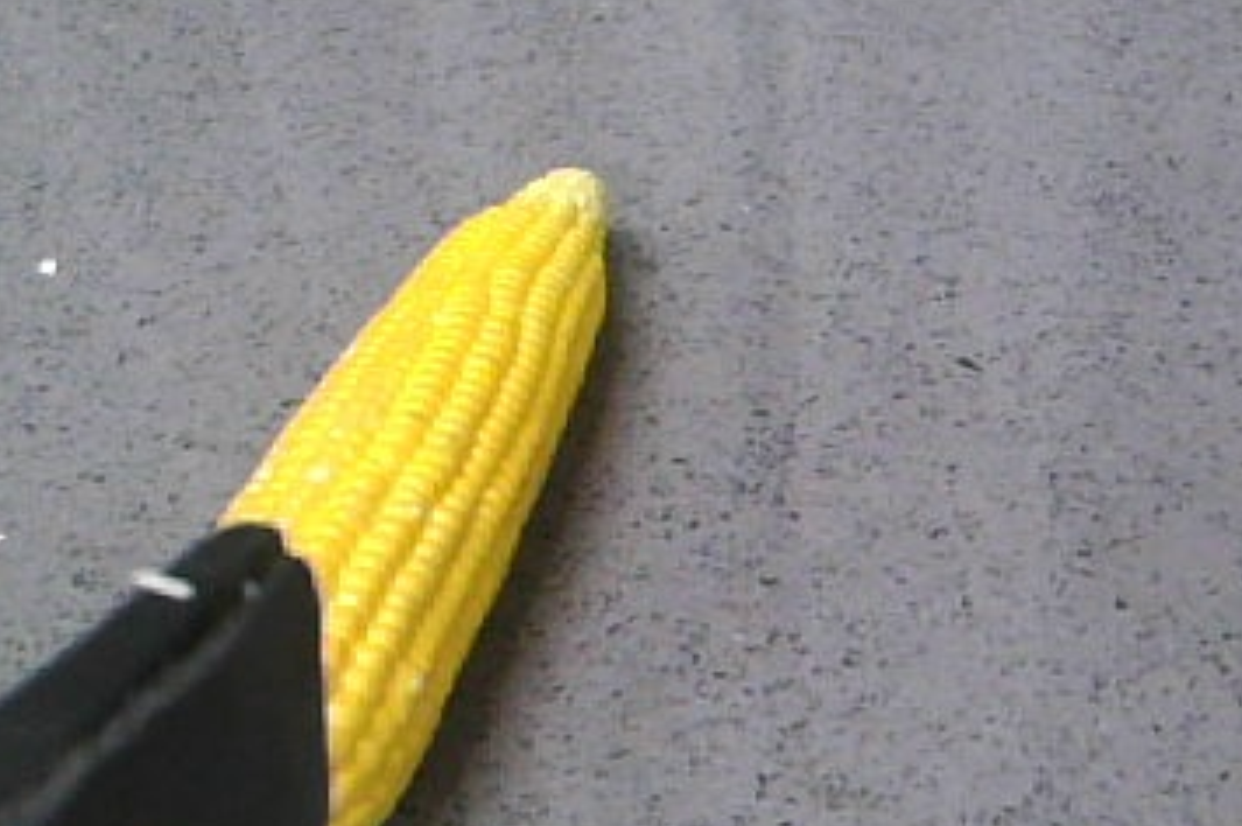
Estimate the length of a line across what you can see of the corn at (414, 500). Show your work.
Physical span ≈ 4.8 cm
Endpoints: (277, 439), (513, 545)
Span in pixels = sqrt((513 - 277)^2 + (545 - 439)^2) = 259 px
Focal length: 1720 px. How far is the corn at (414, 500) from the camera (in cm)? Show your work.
Distance = focal length * physical span / span in pixels = 1720 * 4.8 / 259 = 31.9 cm
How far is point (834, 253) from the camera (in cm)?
43.1
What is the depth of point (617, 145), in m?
0.472
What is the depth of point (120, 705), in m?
0.088
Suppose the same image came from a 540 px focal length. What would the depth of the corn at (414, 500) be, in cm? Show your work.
Distance = focal length * physical span / span in pixels = 540 * 4.8 / 259 = 10.0 cm
